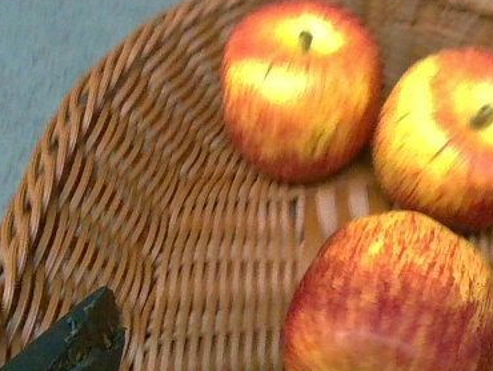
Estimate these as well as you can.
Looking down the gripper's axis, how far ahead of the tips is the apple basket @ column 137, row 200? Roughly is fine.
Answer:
roughly 5 inches
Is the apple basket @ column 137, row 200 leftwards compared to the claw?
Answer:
yes
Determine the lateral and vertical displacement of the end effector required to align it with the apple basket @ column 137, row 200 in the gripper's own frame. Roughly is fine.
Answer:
3 inches to the left, 2 inches down
